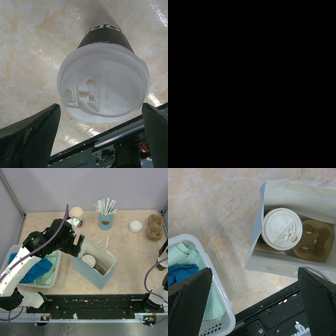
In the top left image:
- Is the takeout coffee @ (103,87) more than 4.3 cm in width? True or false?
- true
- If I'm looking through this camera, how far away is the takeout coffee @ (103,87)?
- approximately 13.5 cm
